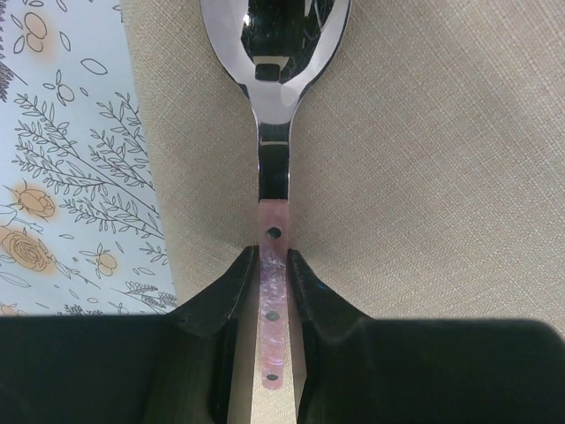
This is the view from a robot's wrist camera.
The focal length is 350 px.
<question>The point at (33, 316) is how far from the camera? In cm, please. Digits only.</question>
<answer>3.4</answer>
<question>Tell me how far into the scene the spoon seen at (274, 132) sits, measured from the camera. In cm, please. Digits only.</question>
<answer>11.6</answer>
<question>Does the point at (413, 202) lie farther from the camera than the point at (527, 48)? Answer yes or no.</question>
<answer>yes</answer>
